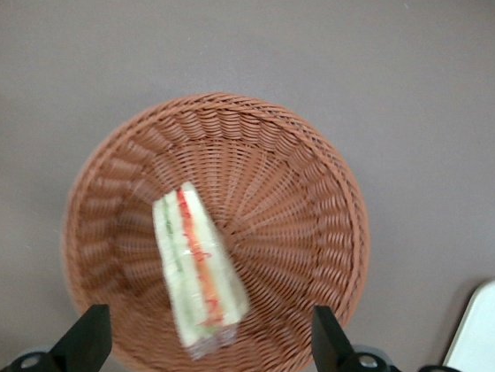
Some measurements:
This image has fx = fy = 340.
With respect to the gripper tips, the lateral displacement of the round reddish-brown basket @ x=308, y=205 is 87 millimeters to the right.
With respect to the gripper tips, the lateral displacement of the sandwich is 22 millimeters to the left.
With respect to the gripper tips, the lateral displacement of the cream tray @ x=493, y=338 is 310 millimeters to the right.
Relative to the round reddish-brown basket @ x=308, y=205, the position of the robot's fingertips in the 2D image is lower.
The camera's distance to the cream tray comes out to 398 millimeters.
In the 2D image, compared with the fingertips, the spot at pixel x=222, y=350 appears lower.
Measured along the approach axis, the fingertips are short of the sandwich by 121 millimeters.
